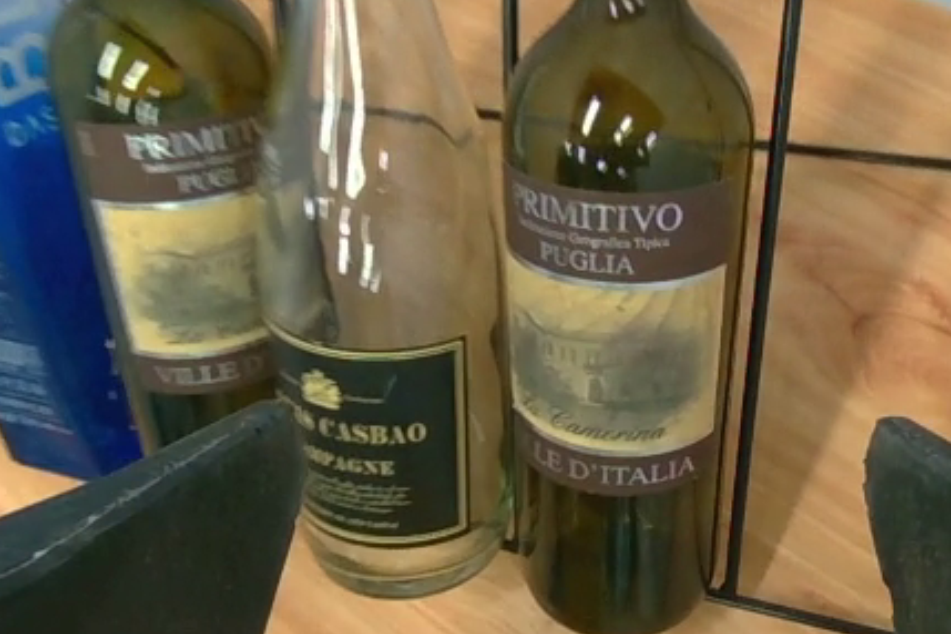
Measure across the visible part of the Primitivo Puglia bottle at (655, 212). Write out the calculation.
Physical span ≈ 6.7 cm
Edge pixels: (508, 212), (745, 212)
Span in the image = 745 - 508 = 237 px
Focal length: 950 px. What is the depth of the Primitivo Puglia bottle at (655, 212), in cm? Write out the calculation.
Depth = focal length × physical span / span in the image = 950 × 6.7 / 237 = 26.9 cm
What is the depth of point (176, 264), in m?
0.317
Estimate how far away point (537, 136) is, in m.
0.258
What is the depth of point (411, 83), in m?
0.278
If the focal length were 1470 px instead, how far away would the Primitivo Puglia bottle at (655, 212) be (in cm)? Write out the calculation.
Depth = focal length × physical span / span in the image = 1470 × 6.7 / 237 = 41.6 cm
